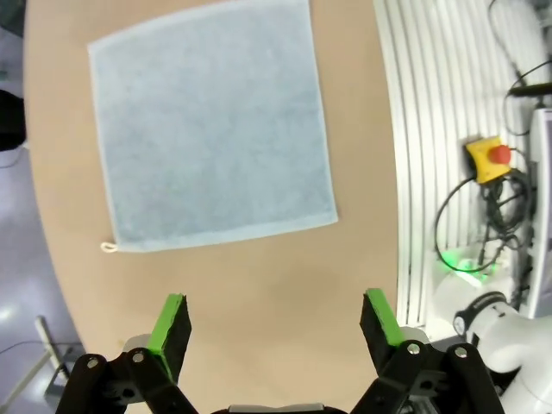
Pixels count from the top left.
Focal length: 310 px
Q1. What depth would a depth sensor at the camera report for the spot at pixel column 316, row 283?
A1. 0.469 meters

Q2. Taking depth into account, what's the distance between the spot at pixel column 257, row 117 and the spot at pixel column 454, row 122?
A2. 0.411 meters

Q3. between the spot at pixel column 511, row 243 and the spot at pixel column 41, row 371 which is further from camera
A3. the spot at pixel column 41, row 371

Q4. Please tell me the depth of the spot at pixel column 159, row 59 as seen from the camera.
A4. 0.392 meters

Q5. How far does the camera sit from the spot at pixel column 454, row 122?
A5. 0.543 meters

